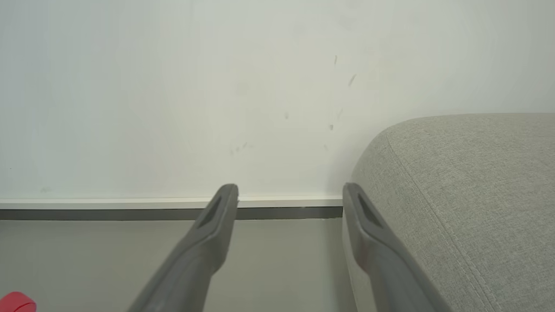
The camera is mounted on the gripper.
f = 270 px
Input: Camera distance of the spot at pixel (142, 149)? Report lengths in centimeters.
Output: 57.0 centimeters.
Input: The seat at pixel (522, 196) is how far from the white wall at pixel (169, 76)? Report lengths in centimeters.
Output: 51.8 centimeters.
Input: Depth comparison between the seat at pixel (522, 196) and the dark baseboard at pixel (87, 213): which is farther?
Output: The dark baseboard.
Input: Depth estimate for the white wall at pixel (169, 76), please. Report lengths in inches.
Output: 19.3 inches.
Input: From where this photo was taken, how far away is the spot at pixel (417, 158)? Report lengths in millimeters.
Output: 278 millimeters.
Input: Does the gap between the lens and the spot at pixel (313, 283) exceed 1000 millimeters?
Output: No.
